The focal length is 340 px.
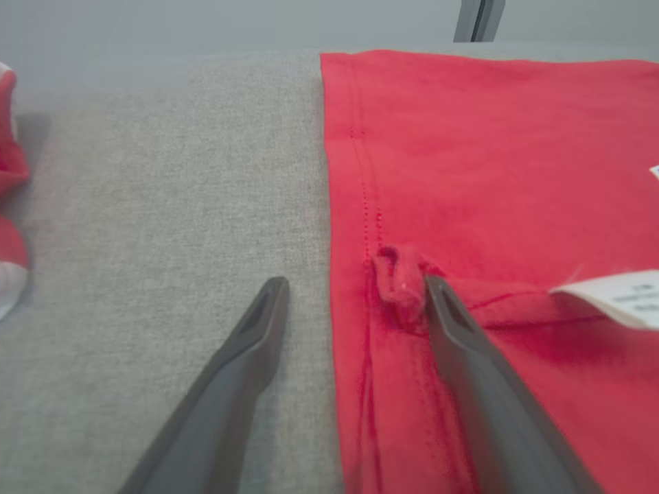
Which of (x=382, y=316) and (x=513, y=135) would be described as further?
(x=513, y=135)

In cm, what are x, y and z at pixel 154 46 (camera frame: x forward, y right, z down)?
(51.4, -25.2, -28.9)

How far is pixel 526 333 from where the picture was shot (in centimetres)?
9.0

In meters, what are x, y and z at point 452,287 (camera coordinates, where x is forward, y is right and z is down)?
(0.098, 0.037, 0.012)

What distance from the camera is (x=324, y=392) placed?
0.293 feet

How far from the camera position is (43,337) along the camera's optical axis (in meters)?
0.106

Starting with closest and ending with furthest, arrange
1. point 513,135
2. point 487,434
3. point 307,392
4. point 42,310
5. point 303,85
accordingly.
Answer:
point 487,434 → point 307,392 → point 42,310 → point 513,135 → point 303,85

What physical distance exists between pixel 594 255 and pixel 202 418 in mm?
122

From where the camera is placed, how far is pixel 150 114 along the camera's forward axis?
183 mm

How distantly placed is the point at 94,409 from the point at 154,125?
135 mm

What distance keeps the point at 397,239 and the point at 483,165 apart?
2.21 inches

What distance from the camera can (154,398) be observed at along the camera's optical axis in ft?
0.302

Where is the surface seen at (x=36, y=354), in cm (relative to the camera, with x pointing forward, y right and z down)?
(10.2, -8.6, 3.2)

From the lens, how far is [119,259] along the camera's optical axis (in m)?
0.122

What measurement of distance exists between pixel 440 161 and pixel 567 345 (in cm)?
8.3

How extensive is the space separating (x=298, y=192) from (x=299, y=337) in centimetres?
6.1

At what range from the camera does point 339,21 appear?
49.2 centimetres

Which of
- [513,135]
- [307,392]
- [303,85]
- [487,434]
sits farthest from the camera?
[303,85]

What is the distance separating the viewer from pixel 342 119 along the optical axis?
15.4cm

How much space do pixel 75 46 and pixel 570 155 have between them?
645 millimetres

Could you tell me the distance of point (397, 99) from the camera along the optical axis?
16.3cm

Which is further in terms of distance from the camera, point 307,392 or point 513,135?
point 513,135

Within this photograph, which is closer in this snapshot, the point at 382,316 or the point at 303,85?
the point at 382,316
